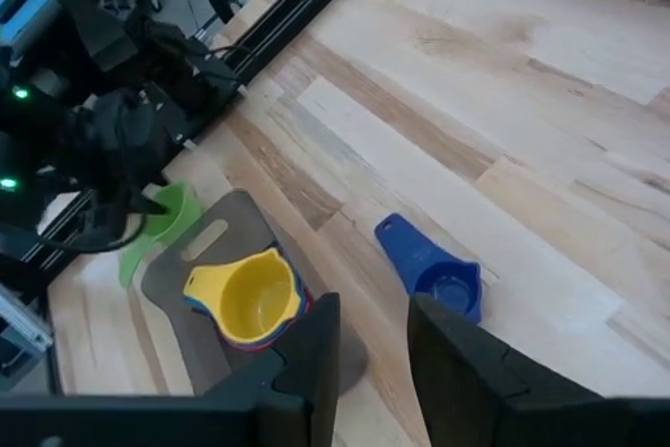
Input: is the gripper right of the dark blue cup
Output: no
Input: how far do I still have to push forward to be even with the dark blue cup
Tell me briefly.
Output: Roughly 0.212 metres ahead of the tips.
